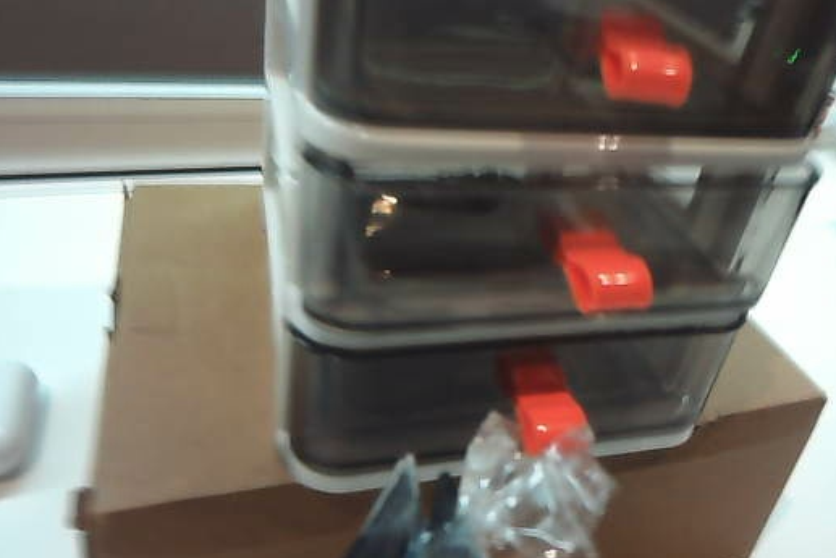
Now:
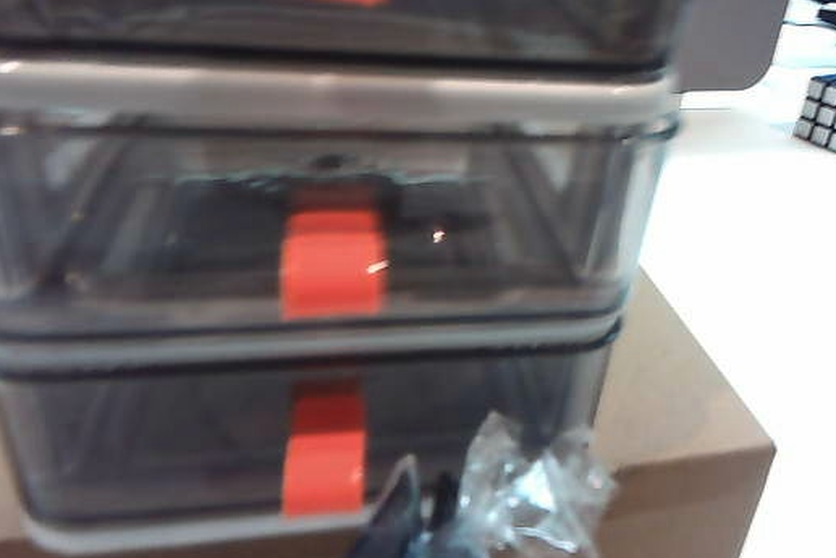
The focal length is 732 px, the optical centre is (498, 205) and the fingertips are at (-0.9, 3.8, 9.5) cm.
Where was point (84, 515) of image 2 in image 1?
[354, 460]
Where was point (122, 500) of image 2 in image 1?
[378, 449]
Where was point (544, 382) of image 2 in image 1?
[666, 356]
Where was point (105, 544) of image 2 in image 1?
[363, 484]
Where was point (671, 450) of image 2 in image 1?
[751, 402]
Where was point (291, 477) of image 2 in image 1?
[522, 425]
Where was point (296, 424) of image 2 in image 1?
[518, 387]
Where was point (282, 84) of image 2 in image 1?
[579, 149]
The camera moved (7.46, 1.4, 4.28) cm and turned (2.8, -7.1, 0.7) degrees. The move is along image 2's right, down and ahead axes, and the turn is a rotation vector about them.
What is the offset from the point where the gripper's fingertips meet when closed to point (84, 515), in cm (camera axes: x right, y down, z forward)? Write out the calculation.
In image 1: (354, 460)
Lens distortion: small
Corrected for the turn = (354, 460) rotated by (-2.8, 7.1, -0.7) degrees = (448, 498)
Disparity in x = 448 - 84 = 364 px
Pixels from centre = 448 - 498 = -50 px
Depth = (focal length · move right - pixels from centre · move ahead) / disparity = (732 · 7.46 - (-50) · 4.28) / 364 = (5460.72 - (-214)) / 364 = 5674.72 / 364 = 15.6 cm
Right of the camera = (x - centre x) · depth / focal length = (84 - 498) · 15.6 / 732 = -8.8 cm
Down from the camera = (y - centre y) · depth / focal length = (515 - 205) · 15.6 / 732 = 6.6 cm
Offset = (right, down, depth) - fingertips = (-8.8, 6.6, 15.6) - (-0.9, 3.8, 9.5) = (-7.9, 2.8, 6.1) cm
If I closed now, would that point be between the fingertips? no
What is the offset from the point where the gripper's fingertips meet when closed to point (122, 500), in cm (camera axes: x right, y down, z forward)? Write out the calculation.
In image 1: (378, 449)
Lens distortion: small
Corrected for the turn = (378, 449) rotated by (-2.8, 7.1, -0.7) degrees = (472, 487)
Disparity in x = 472 - 122 = 350 px
Pixels from centre = 472 - 498 = -26 px
Depth = (focal length · move right - pixels from centre · move ahead) / disparity = (732 · 7.46 - (-26) · 4.28) / 350 = (5460.72 - (-111.28)) / 350 = 5572 / 350 = 15.9 cm
Right of the camera = (x - centre x) · depth / focal length = (122 - 498) · 15.9 / 732 = -8.2 cm
Down from the camera = (y - centre y) · depth / focal length = (500 - 205) · 15.9 / 732 = 6.4 cm
Offset = (right, down, depth) - fingertips = (-8.2, 6.4, 15.9) - (-0.9, 3.8, 9.5) = (-7.3, 2.6, 6.4) cm
If I closed now, would that point be between the fingertips? no
